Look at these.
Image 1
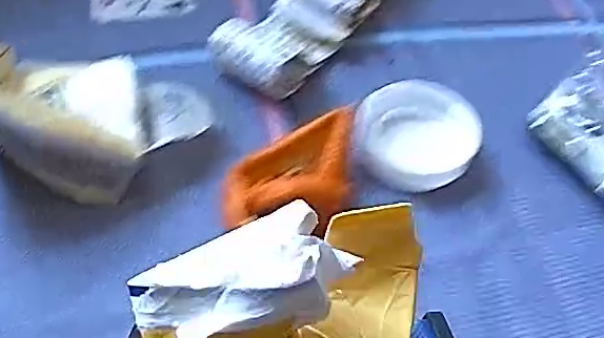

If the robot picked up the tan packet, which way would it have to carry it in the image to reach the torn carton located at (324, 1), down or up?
up
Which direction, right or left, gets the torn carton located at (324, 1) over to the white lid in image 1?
right
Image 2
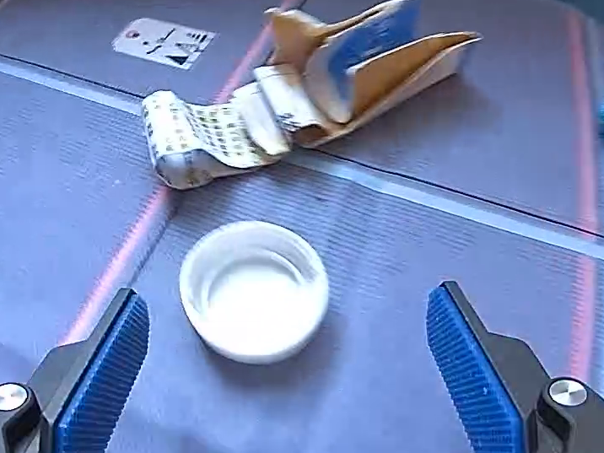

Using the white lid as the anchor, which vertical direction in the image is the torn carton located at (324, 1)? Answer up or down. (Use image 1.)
up
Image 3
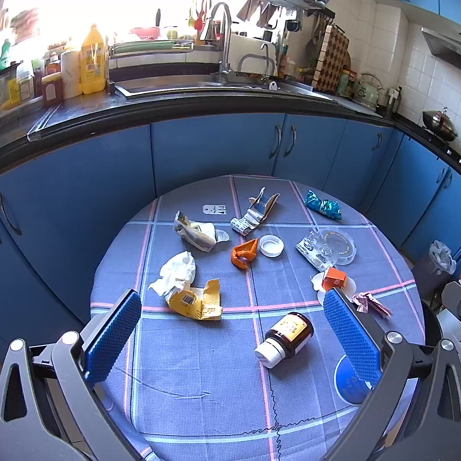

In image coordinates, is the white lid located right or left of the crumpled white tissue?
right
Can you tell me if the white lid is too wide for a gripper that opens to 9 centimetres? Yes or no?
no
